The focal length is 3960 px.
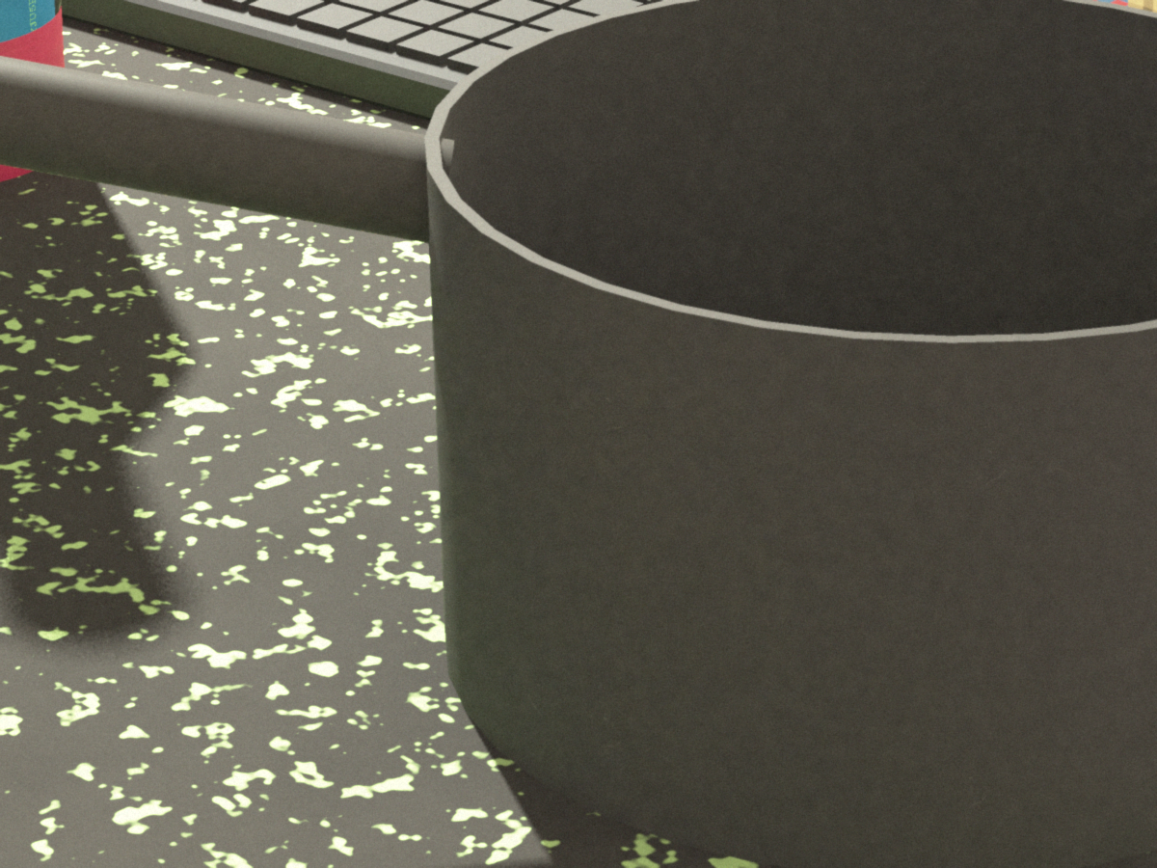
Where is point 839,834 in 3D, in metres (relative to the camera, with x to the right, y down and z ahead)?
(0.050, 0.077, 0.763)

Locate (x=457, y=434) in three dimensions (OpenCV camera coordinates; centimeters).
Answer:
(-2.4, 0.0, 79.5)

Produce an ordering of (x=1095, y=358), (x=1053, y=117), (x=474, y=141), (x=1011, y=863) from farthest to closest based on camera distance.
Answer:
(x=1053, y=117), (x=474, y=141), (x=1011, y=863), (x=1095, y=358)

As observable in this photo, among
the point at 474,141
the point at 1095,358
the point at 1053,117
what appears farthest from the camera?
the point at 1053,117

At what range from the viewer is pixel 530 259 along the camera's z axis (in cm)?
74.8

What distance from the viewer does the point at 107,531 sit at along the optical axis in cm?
89.9

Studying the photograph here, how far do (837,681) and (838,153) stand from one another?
0.19 metres

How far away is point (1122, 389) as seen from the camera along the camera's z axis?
0.72m

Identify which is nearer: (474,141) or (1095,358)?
(1095,358)

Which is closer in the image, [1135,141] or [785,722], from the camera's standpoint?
[785,722]

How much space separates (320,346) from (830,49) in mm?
168

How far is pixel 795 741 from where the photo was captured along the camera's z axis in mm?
756

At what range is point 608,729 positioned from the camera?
2.548ft

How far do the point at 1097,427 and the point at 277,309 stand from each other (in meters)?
0.34

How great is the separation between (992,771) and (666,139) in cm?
19.8

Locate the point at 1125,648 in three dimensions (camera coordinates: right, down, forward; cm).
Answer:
(10.4, 4.1, 75.0)

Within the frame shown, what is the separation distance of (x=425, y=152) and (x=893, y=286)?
0.528ft

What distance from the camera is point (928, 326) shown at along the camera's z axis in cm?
92.4

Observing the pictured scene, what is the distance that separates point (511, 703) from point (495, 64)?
14.1 centimetres

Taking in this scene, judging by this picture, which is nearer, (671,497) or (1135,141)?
(671,497)

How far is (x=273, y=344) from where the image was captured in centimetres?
99.3

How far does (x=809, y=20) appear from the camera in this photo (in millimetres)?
893

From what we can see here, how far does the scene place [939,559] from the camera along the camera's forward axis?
2.407ft
